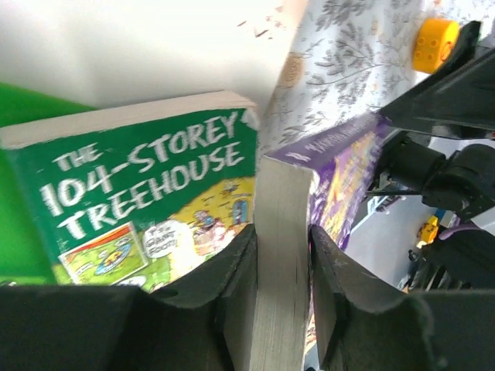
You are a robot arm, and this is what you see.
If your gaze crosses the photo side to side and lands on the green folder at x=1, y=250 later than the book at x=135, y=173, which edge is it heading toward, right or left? Left.
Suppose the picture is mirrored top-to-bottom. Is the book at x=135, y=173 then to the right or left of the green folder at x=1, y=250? Right.
